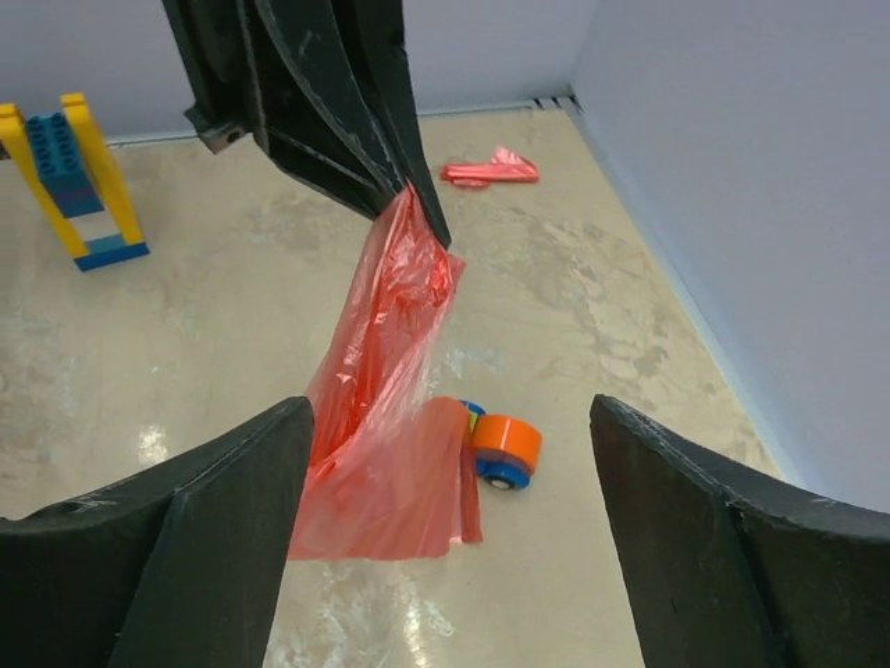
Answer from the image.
Distance from the claw tips to the bag at (369, 487) is estimated at 0.082 meters.
